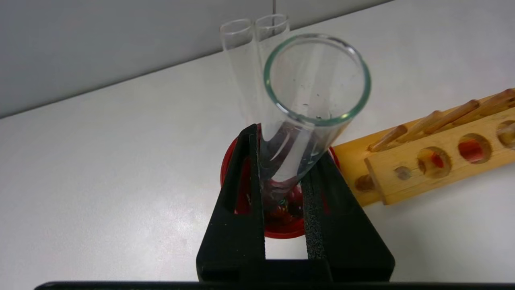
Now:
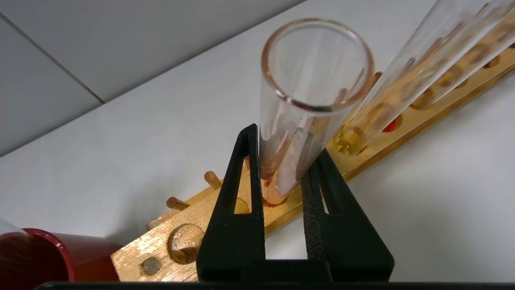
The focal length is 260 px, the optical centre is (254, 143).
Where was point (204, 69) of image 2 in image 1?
[377, 22]
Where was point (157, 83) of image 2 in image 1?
[328, 26]
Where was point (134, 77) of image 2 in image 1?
[312, 15]
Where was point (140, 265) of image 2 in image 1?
[394, 170]
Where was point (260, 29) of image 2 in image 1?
out of view
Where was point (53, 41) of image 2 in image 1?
out of view
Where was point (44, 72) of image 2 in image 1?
out of view
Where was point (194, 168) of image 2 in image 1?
[363, 111]
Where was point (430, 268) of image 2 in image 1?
out of view
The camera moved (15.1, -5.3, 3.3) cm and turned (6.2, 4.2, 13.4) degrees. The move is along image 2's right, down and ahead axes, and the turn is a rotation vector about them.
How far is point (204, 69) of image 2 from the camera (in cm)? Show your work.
Match in image 1: (377, 22)
Lens distortion: small
With the camera's turn undone = (377, 22) rotated by (-6.2, -4.2, -13.4) degrees = (324, 36)
Disparity in x = 324 - 204 = 120 px
Pixels from centre = 324 - 254 = 70 px
Depth = (focal length · move right - pixels from centre · move ahead) / disparity = (260 · 15.1 - 70 · 3.3) / 120 = (3926 - 231) / 120 = 3695 / 120 = 30.8 cm
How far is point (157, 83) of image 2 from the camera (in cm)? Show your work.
Match in image 1: (328, 26)
Lens distortion: small
With the camera's turn undone = (328, 26) rotated by (-6.2, -4.2, -13.4) degrees = (281, 49)
Disparity in x = 281 - 157 = 124 px
Pixels from centre = 281 - 254 = 27 px
Depth = (focal length · move right - pixels from centre · move ahead) / disparity = (260 · 15.1 - 27 · 3.3) / 124 = (3926 - 89.1) / 124 = 3836.9 / 124 = 30.9 cm
